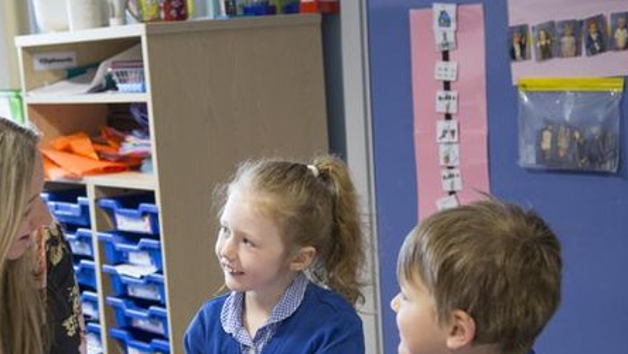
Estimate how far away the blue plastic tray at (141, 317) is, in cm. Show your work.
Edge pixels: (108, 305), (167, 317)
Physical size ≈ 17.7 cm
Size in pixels = √((167 − 108)² + (317 − 305)²) = 60 px
Focal length ≈ 1060 px
Depth = focal length × physical size / size in pixels = 1060 × 17.7 / 60 = 312.7 cm
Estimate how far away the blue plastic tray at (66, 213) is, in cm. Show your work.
Edge pixels: (50, 210), (89, 210)
Physical size ≈ 12.0 cm
Size in pixels = 89 − 50 = 39 px
Depth = focal length × physical size / size in pixels = 1060 × 12.0 / 39 = 326.2 cm
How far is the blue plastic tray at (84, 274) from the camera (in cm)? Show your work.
Edge pixels: (85, 259), (87, 289)
Physical size ≈ 9.6 cm
Size in pixels = √((87 − 85)² + (289 − 259)²) = 30 px
Depth = focal length × physical size / size in pixels = 1060 × 9.6 / 30 = 339.2 cm
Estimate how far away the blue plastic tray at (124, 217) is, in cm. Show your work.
Edge pixels: (98, 206), (157, 207)
Physical size ≈ 16.7 cm
Size in pixels = √((157 − 98)² + (207 − 206)²) = 59 px
Depth = focal length × physical size / size in pixels = 1060 × 16.7 / 59 = 300.0 cm
